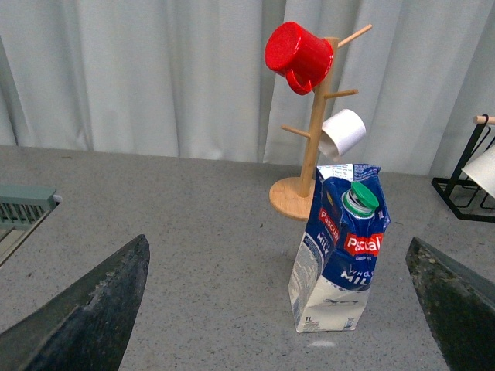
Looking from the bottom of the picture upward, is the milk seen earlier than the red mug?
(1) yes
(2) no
1
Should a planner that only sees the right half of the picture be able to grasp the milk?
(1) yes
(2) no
1
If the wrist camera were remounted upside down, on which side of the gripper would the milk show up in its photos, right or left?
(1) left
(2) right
1
